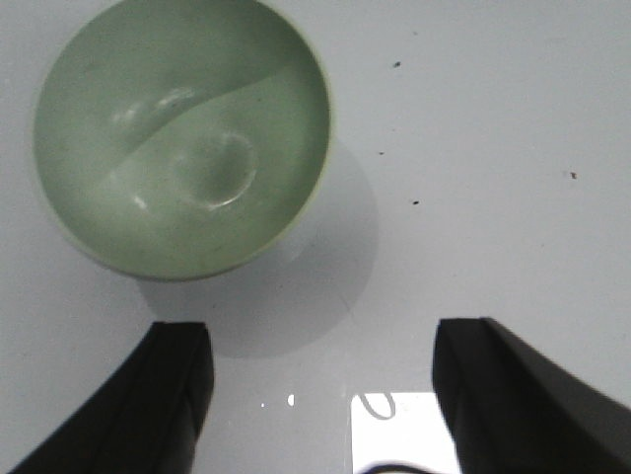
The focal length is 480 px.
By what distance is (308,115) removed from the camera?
244 mm

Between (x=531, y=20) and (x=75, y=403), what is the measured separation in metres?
0.333

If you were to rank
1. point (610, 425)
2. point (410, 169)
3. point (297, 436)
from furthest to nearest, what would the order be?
point (410, 169) > point (297, 436) > point (610, 425)

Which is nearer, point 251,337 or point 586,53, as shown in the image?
point 251,337

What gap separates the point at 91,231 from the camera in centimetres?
22.5

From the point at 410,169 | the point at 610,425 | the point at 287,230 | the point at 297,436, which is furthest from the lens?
the point at 410,169

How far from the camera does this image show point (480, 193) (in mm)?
273

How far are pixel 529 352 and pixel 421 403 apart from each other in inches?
7.08

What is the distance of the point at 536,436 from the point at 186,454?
0.061 meters

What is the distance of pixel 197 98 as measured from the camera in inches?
10.72

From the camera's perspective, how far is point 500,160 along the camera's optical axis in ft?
0.906

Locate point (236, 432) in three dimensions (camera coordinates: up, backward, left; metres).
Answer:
(-0.107, -0.253, 0.039)

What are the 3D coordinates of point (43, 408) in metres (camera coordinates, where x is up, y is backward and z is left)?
(-0.094, -0.253, 0.139)

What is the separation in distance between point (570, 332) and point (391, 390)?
0.330 ft

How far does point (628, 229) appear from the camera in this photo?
0.888 feet

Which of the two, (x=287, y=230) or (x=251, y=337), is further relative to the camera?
(x=251, y=337)

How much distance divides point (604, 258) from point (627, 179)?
0.048 meters

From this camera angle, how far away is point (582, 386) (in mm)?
81

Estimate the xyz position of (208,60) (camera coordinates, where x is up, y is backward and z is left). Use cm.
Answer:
(8.7, -25.9, 5.5)

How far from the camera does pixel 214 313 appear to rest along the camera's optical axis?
262 mm

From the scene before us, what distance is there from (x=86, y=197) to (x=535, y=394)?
0.220m

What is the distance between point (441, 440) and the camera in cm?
25.2

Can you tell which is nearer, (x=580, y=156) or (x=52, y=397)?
(x=52, y=397)
